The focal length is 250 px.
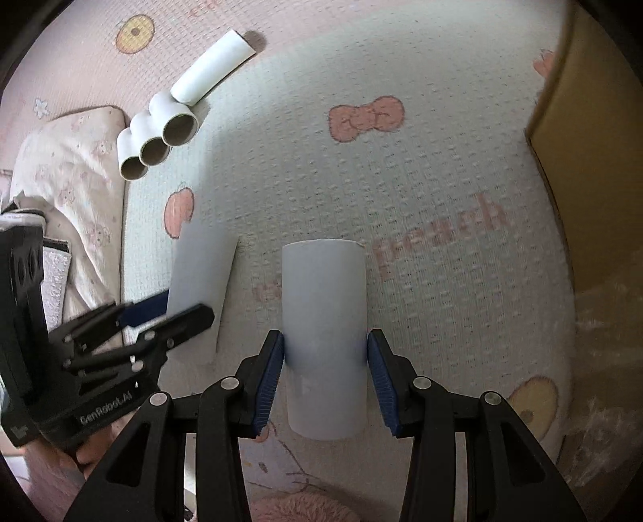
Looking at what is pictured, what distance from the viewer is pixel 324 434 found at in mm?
99

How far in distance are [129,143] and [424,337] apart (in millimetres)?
365

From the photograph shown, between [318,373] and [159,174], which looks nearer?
[318,373]

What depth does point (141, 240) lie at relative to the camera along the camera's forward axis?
0.752 feet

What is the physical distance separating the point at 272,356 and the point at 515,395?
13.7cm

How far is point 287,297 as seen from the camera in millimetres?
113

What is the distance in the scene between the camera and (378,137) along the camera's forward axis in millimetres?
135

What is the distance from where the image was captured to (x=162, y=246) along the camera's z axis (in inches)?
8.25

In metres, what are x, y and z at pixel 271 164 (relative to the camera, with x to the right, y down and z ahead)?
(-0.035, -0.076, 0.164)

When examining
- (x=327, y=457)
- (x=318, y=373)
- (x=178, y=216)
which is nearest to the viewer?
(x=318, y=373)

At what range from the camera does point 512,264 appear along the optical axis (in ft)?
0.339

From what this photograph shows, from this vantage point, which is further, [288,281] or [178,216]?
[178,216]

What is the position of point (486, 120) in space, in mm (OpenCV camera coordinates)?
(103, -93, 107)

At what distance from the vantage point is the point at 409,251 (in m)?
0.127

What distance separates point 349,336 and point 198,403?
2.67 inches

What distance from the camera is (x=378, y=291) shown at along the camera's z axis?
5.23 inches

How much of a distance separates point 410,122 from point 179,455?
19.6 centimetres

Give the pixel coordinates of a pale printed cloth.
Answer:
(68, 169)
